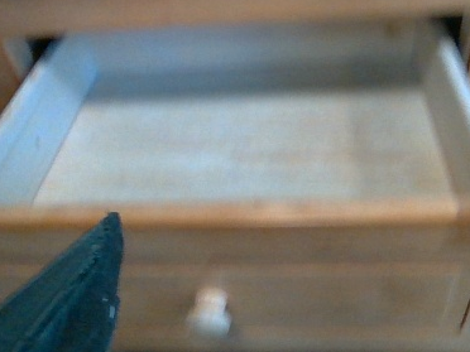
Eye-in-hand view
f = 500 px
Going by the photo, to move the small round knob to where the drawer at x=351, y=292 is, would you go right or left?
right
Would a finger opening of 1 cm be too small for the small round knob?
yes
